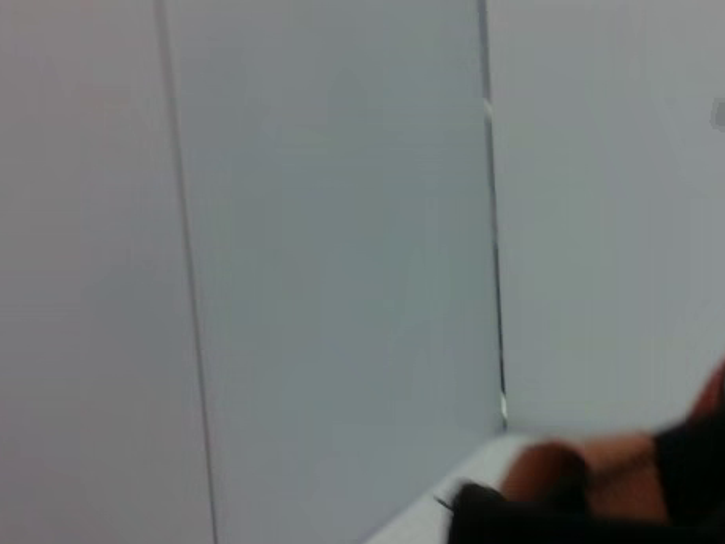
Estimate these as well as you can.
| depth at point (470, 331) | 81.8 cm |
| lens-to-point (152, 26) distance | 49.4 cm |
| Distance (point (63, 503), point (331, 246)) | 25.5 cm |
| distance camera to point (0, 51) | 41.5 cm |
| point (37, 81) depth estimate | 43.1 cm |
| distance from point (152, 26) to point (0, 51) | 9.7 cm |
